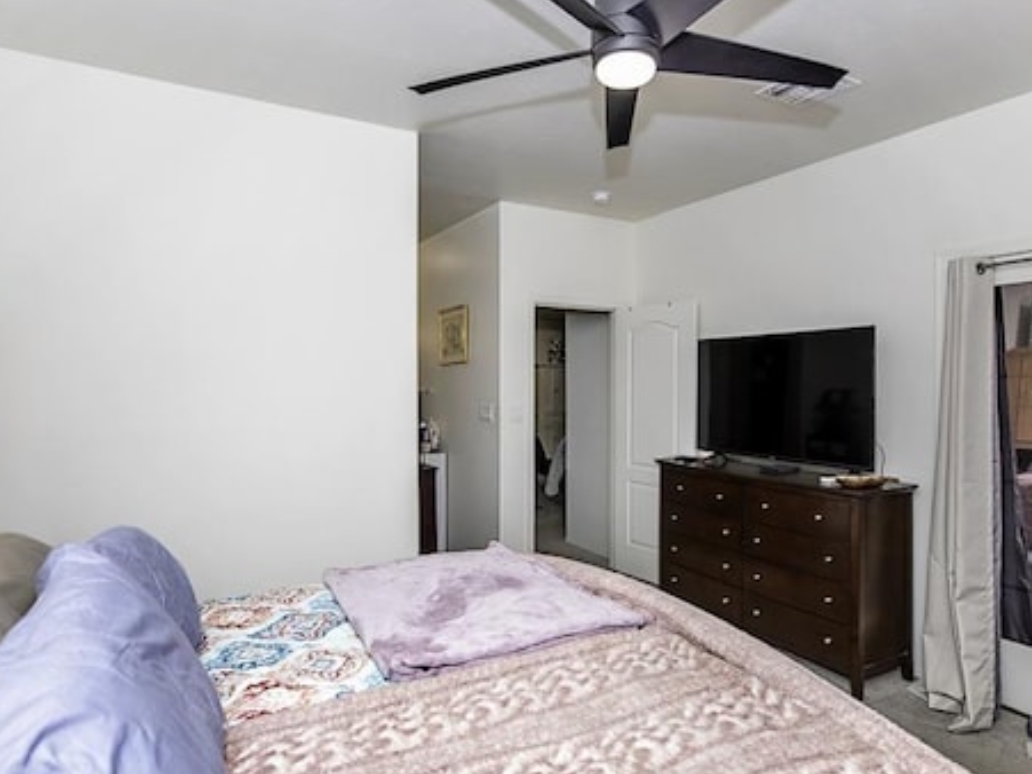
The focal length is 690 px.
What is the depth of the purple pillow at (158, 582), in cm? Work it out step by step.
Edge pixels: (94, 535), (205, 643)
True size ≈ 37.6 cm
Size in the image = √((205 - 94)² + (643 - 535)²) = 155 px
Distance = focal length × true size / size in the image = 690 × 37.6 / 155 = 167.4 cm
